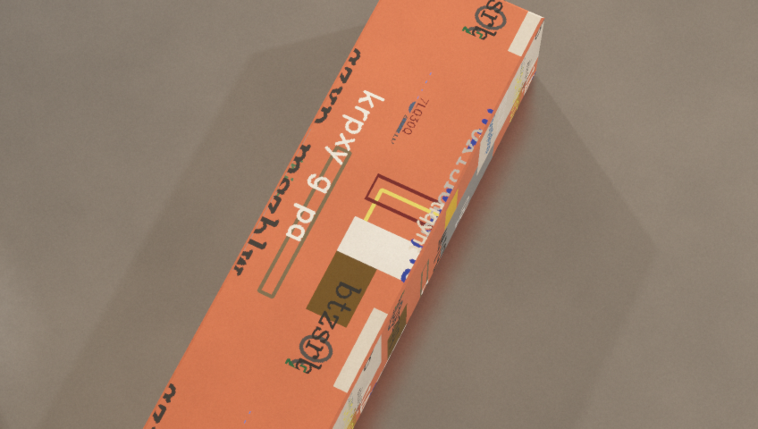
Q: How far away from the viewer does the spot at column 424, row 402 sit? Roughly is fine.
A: 615 mm
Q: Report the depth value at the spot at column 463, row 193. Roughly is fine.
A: 618 mm
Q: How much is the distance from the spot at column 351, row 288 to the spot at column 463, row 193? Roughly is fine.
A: 52 mm
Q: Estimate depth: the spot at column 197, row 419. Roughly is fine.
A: 573 mm
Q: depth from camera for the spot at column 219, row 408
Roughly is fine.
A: 574 mm
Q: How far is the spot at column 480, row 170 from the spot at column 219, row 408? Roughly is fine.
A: 115 mm
